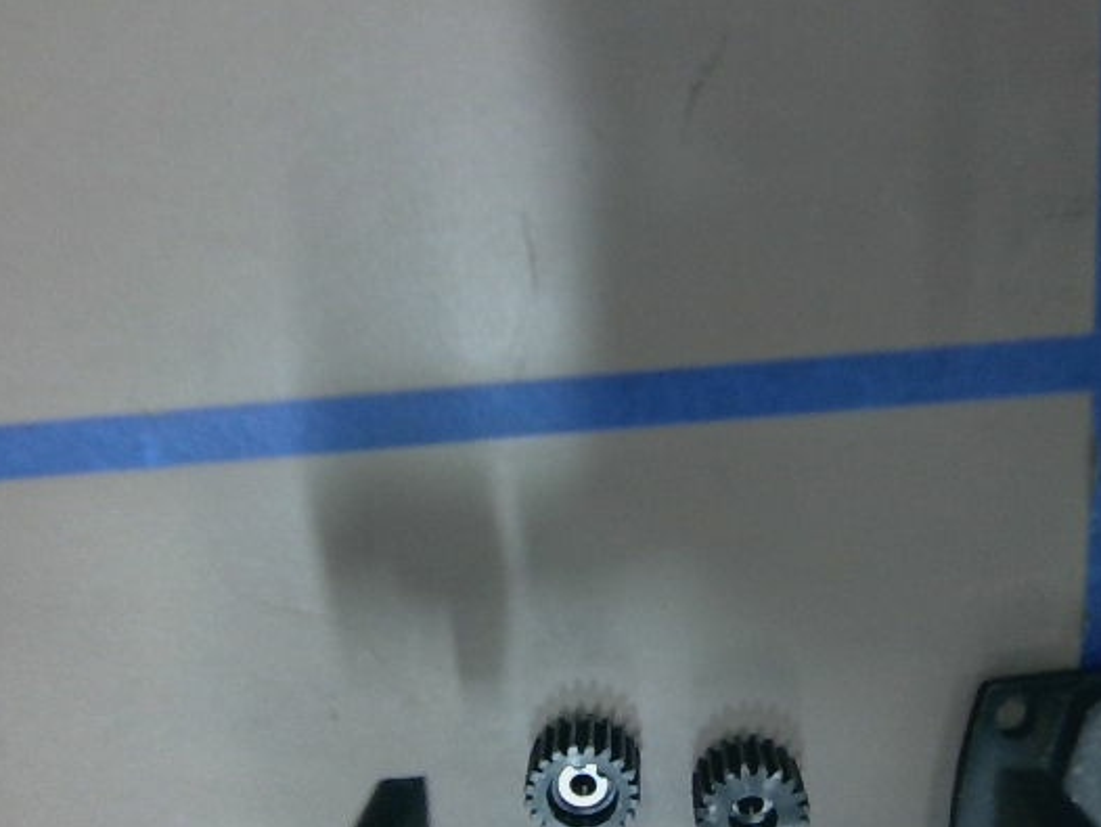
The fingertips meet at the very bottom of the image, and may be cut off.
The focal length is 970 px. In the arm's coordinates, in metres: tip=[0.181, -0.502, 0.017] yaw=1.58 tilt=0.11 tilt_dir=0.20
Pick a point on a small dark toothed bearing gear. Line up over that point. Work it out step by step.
Small dark toothed bearing gear: pixel (580, 790)
Where the gripper would land: (693, 717)
Error right in the picture ≈ -0.022 m
Error up in the picture ≈ -0.013 m
Picture right, in the arm's axes = (cos(yaw), sin(yaw)) = (cos(1.58), sin(1.58)) = (-0.009, 1.000)
Picture up, in the arm's axes = (-sin(yaw), cos(yaw)) = (-1.000, -0.009)
Move = error right · picture right + error up · picture up = -0.022 · (-0.009, 1.000) + (-0.013) · (-1.000, -0.009) = (0.013, -0.022) m
Target = tip + move = (0.181, -0.502) + (0.013, -0.022) = (0.194, -0.524) m
Distance to move = √(0.013² + (-0.022)²) = 0.026 m
Lined up already (within 0.02 m)? 0.026 ≥ 0.02, so no
